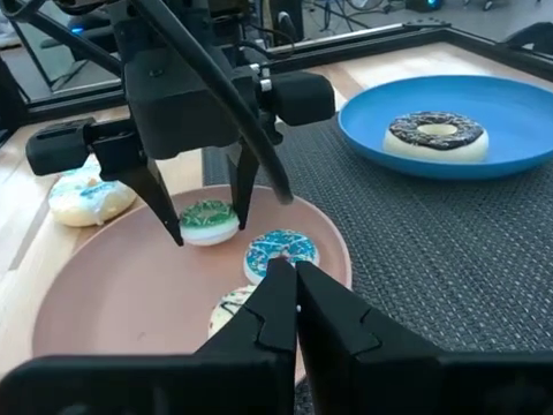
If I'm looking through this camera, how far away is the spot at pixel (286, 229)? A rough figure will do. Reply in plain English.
The camera is 27 cm from the spot at pixel (286, 229).
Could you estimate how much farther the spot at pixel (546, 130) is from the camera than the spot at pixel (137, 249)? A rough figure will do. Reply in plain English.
by 5 cm
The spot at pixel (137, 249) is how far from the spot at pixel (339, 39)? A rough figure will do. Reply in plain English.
roughly 55 cm
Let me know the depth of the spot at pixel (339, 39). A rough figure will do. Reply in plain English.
67 cm.
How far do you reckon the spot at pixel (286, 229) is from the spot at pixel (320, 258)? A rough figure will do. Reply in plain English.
Approximately 4 cm.
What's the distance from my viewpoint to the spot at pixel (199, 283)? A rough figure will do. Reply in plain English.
Maybe 25 cm.
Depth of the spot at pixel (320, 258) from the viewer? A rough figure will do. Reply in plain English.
About 24 cm.
